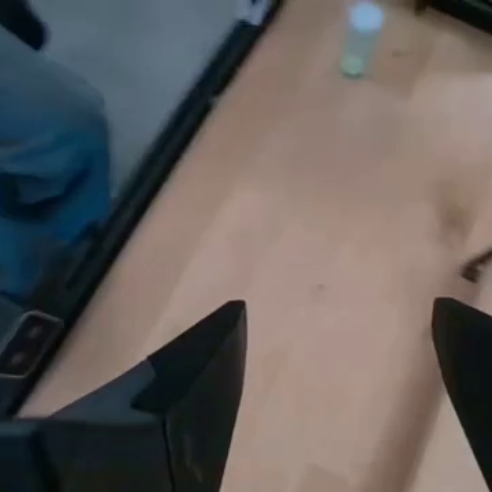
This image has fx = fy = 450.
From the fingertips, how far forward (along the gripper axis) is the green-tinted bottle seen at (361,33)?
28.2 cm
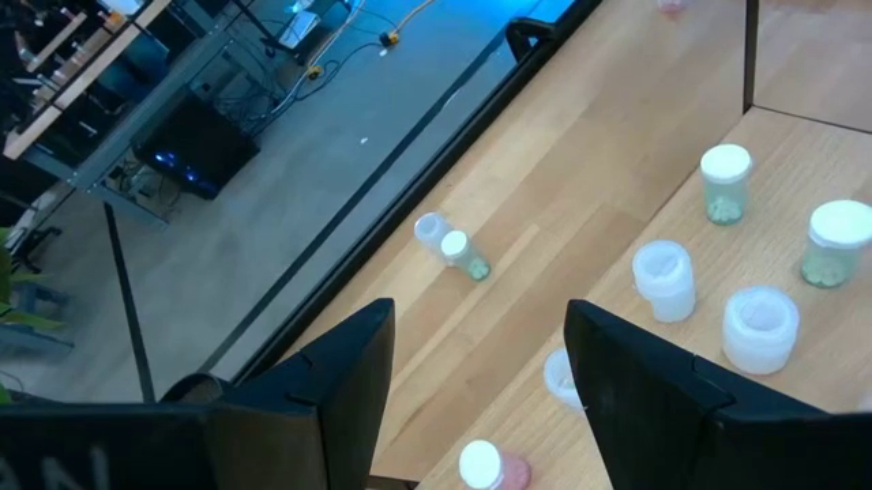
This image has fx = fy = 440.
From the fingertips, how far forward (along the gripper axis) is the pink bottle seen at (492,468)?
9.9 cm
